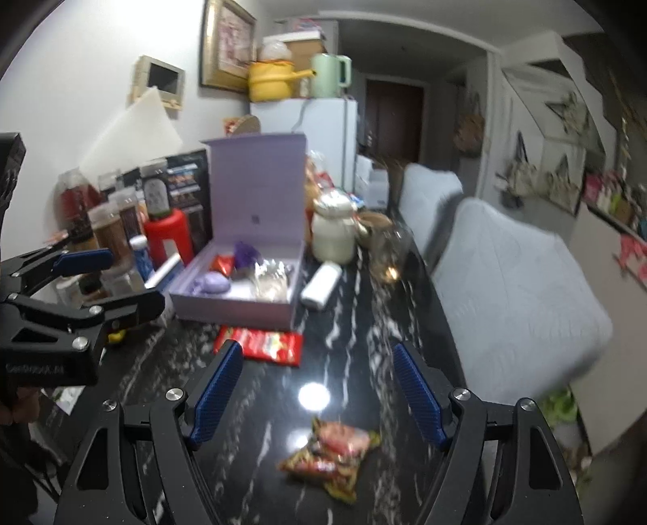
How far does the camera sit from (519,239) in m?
0.349

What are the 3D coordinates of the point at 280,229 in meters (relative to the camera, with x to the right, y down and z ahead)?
(-0.083, -0.101, 0.542)

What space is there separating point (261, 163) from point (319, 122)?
70.1 cm

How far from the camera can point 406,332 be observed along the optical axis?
395mm

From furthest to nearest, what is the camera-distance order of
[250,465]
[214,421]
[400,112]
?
[400,112]
[250,465]
[214,421]

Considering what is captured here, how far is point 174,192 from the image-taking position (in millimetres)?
478

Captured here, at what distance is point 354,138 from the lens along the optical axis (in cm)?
101.9

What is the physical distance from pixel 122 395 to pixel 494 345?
58.7 cm

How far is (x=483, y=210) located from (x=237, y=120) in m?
0.949

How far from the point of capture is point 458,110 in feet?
7.130

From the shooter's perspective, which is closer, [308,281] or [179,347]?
[179,347]

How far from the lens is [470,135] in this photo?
63.97 inches

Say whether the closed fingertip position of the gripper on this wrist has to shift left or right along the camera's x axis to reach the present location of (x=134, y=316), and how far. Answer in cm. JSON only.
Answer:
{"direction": "left", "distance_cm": 9.7}

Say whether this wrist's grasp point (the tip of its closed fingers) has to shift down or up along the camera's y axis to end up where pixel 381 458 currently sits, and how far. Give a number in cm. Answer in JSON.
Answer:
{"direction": "down", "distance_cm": 17.2}

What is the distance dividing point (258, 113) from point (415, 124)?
3.162m

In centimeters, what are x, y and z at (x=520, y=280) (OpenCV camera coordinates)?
(34.2, 0.9, 31.9)

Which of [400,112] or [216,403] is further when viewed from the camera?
[400,112]

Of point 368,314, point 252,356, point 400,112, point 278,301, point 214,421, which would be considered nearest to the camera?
point 214,421

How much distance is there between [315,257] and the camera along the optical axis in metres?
0.566

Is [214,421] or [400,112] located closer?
[214,421]

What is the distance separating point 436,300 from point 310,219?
0.325 meters

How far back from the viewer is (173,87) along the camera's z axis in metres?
0.509

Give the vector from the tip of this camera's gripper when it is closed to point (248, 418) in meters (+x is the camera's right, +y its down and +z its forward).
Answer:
(-0.087, 0.140, 0.133)

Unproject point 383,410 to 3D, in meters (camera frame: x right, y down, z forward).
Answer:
(0.084, 0.172, 0.276)

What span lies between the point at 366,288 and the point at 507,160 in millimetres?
1900

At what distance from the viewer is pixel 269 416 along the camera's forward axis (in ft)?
0.882

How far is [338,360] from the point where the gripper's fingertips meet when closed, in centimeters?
23.7
